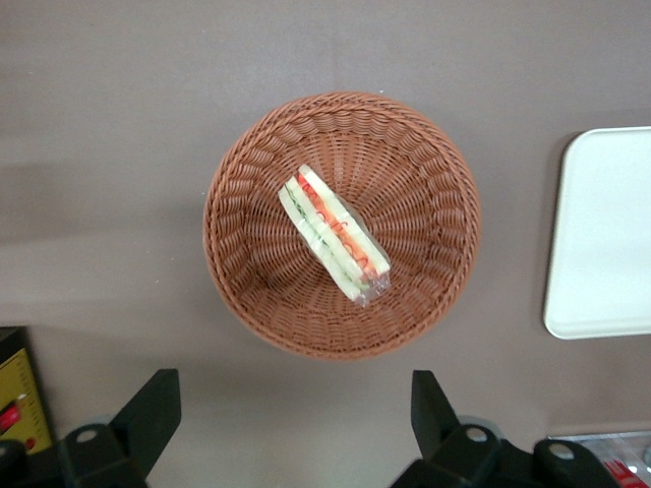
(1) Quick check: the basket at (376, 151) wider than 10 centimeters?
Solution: yep
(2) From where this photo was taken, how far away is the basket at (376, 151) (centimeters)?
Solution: The camera is 43.3 centimeters from the basket at (376, 151).
